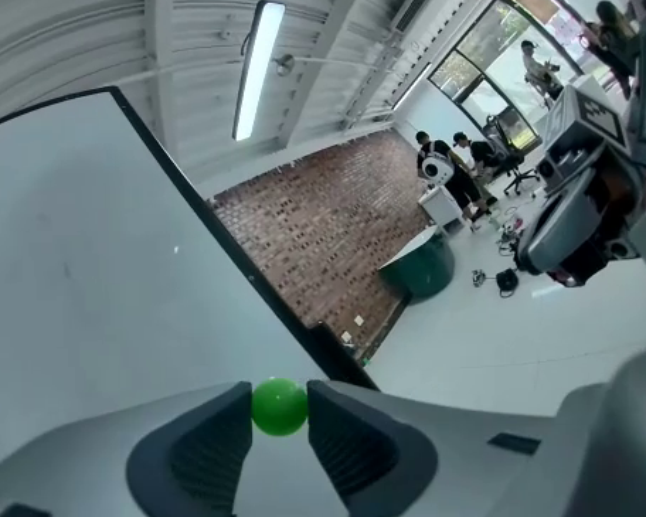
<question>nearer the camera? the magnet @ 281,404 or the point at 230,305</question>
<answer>The magnet @ 281,404 sits closer.</answer>
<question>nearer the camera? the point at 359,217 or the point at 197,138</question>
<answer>The point at 197,138 sits closer.</answer>
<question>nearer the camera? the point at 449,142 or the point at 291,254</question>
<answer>The point at 291,254 sits closer.</answer>
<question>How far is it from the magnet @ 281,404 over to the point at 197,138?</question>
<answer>approx 2.92 meters</answer>
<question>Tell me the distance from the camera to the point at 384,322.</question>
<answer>Roughly 2.92 meters.</answer>
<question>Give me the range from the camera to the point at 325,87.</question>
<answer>The depth is 3.15 meters.</answer>
